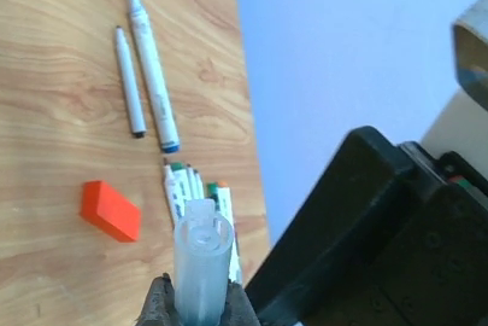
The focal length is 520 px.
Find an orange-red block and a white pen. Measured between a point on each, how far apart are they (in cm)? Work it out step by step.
Orange-red block: at (107, 213), depth: about 33.7 cm
White pen: at (136, 13), depth: about 41.3 cm
Offset in the image plane: about 16.1 cm
Depth offset = 41.3 - 33.7 = 7.6 cm
Distance = sqrt(offset in the image plane^2 + depth offset^2) = sqrt(16.1^2 + 7.6^2) = 17.8 cm
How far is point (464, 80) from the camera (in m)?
0.149
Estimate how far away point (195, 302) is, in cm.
10.7
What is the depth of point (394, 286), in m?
0.179
